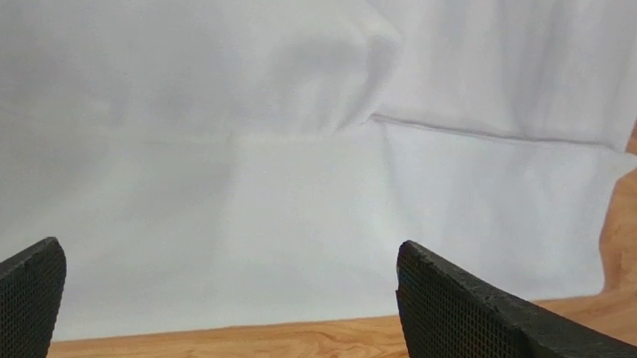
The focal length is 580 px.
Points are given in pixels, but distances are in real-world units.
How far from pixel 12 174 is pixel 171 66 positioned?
0.072 metres

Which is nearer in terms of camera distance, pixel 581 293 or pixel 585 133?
pixel 585 133

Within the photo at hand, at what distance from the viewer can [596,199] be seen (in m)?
0.549

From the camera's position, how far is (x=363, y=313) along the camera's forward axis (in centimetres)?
34.4

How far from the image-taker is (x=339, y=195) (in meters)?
0.305

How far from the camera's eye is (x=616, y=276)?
635 millimetres

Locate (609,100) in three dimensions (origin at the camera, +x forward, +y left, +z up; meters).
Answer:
(0.521, -0.239, 0.066)

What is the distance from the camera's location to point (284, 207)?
0.279 metres

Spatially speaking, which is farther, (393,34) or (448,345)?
(393,34)

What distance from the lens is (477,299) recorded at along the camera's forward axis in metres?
0.106

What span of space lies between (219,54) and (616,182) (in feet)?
1.527

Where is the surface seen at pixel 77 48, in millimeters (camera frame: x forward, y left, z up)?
(191, 83, 45)

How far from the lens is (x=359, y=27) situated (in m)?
0.288

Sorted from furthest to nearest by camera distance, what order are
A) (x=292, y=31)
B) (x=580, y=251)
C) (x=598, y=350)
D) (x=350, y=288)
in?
(x=580, y=251) > (x=350, y=288) > (x=292, y=31) > (x=598, y=350)

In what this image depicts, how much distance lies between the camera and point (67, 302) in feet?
0.682

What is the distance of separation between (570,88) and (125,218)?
0.368 m

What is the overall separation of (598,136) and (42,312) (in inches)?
19.66

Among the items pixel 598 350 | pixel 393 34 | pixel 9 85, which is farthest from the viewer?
pixel 393 34

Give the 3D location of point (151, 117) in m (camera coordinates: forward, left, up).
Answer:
(0.217, 0.065, 0.024)

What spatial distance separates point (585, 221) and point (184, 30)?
0.442m

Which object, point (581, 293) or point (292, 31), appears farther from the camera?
point (581, 293)

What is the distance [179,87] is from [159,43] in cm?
1.9

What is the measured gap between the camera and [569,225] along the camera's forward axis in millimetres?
522
